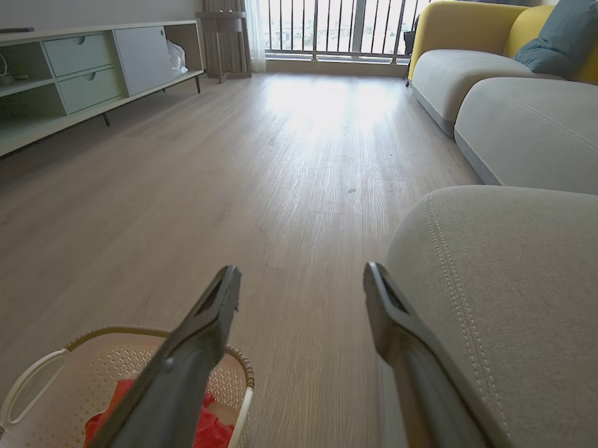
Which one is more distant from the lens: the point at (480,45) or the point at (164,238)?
The point at (480,45).
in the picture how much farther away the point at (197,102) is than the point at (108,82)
0.70 meters.
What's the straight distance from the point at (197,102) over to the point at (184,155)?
0.96 meters.
